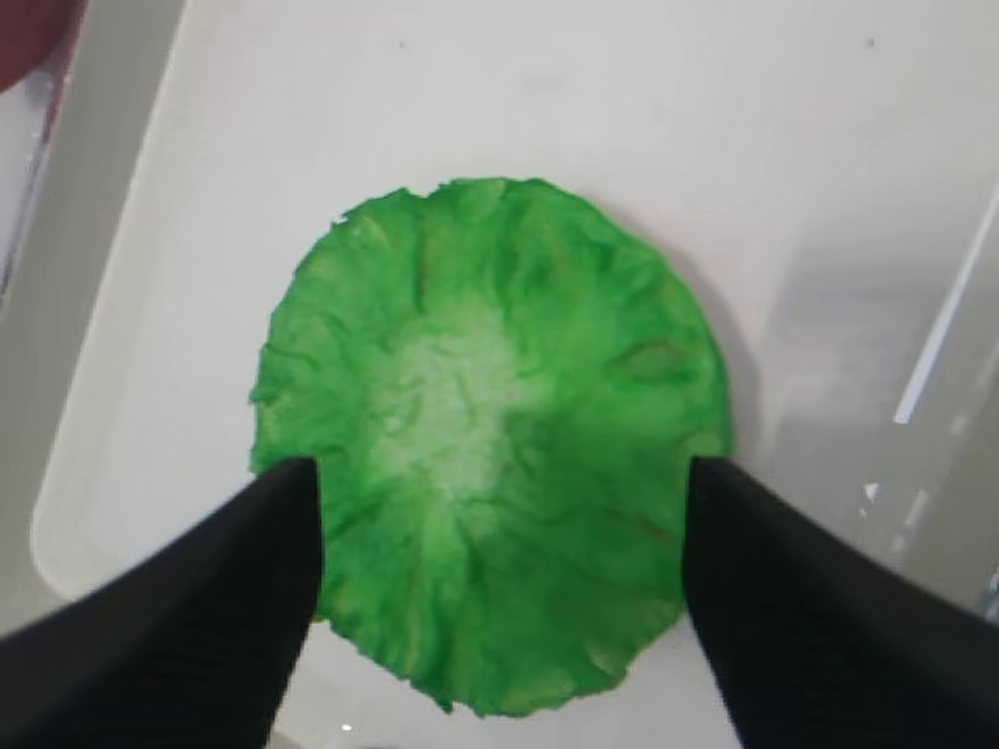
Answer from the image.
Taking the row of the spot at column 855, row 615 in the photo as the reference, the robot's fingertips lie above it.
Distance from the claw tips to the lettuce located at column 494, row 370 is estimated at 2.3 inches.
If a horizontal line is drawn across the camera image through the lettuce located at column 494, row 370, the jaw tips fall below it.
